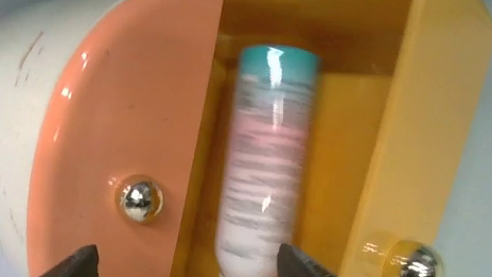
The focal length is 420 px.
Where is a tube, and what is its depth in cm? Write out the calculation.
Position in the image: (266, 167)
Endpoints: (223, 180), (300, 190)
Apparent size = sqrt((300 - 223)**2 + (190 - 180)**2) = 78 px
Physical size ~ 4.4 cm
Distance from the camera = focal length * physical size / apparent size = 420 * 4.4 / 78 = 23.7 cm
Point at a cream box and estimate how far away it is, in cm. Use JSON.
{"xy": [10, 113], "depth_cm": 20.7}
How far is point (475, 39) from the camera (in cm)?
17.2
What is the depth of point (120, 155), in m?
0.200
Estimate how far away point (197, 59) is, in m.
0.214
